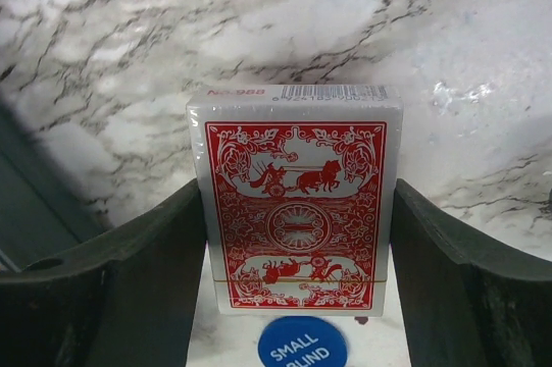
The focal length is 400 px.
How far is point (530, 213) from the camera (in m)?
0.177
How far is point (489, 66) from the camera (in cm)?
15.5
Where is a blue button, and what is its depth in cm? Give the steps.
Position in the image: (300, 348)
Opposite edges: (258, 347), (346, 347)
Span in pixels = 346 − 258 = 88 px
True span ≈ 4.8 cm
Distance = focal length × true span ÷ span in pixels = 400 × 4.8 ÷ 88 = 21.8 cm
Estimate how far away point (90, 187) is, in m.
0.190
